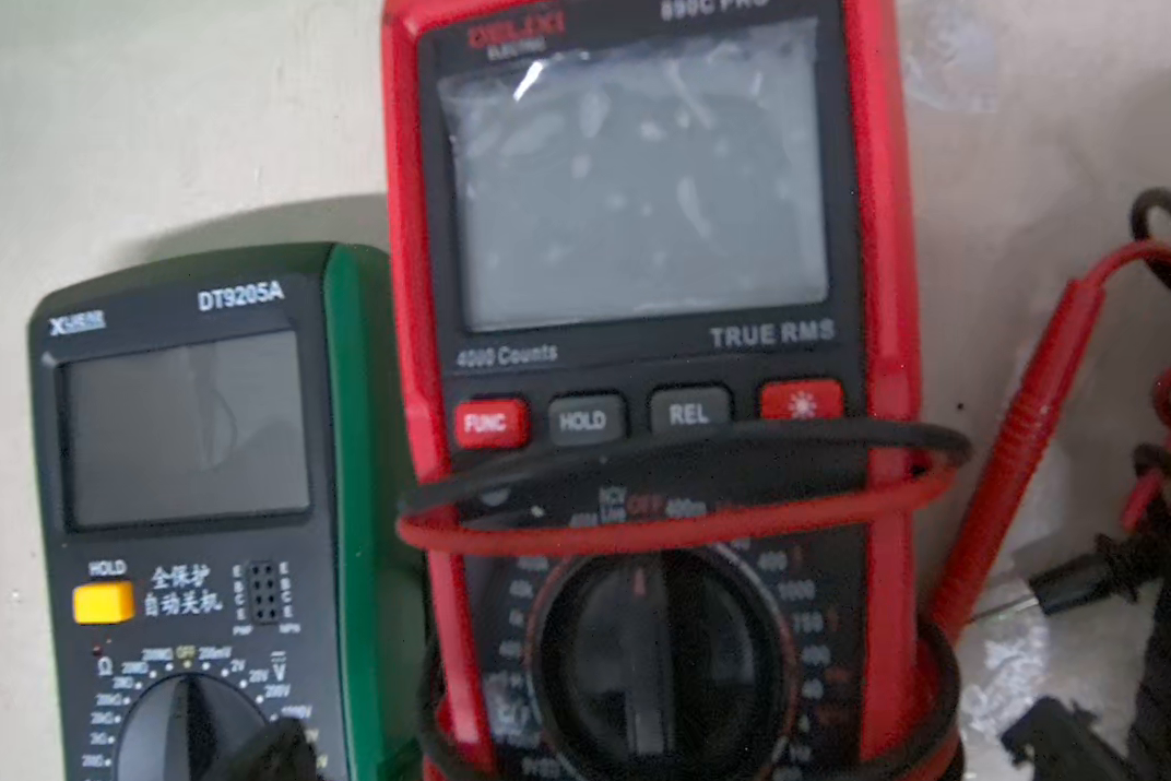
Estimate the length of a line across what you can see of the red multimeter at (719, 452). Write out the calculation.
True size ≈ 7.6 cm
Edges: (425, 485), (934, 429)
Size in pixels = √((934 - 425)² + (485 - 429)²) = 512 px
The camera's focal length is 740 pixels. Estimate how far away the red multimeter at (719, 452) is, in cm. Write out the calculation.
Depth = focal length × true size / size in pixels = 740 × 7.6 / 512 = 11.0 cm
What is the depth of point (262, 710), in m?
0.150
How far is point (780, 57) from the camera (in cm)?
10.5
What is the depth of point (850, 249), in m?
0.104
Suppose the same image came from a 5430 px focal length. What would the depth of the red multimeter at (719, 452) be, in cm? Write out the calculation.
Depth = focal length × true size / size in pixels = 5430 × 7.6 / 512 = 80.6 cm
